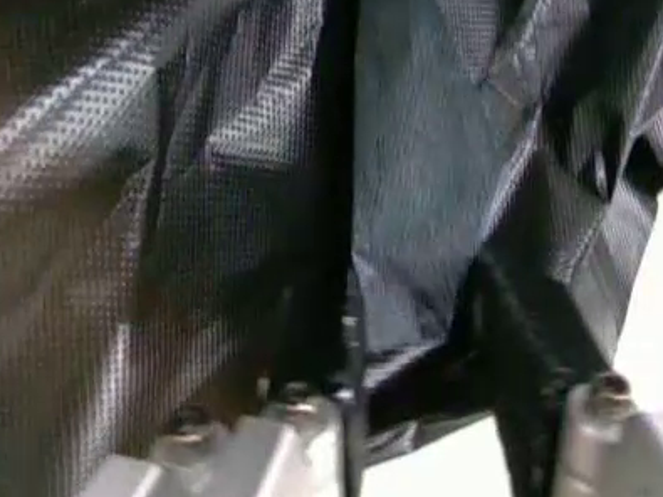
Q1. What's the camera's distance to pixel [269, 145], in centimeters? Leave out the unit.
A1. 13.9

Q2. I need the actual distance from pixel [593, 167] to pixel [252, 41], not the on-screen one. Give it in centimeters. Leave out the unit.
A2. 8.9

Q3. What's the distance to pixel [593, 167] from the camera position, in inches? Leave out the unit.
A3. 5.4

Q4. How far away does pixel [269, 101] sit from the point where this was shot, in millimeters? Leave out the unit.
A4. 138

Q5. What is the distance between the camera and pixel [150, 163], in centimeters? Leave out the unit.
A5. 13.5

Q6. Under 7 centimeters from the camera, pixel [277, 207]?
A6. no

